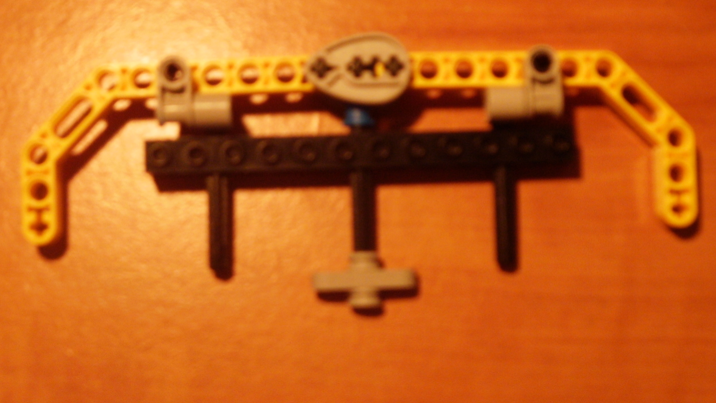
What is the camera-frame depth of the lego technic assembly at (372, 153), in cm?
23.4
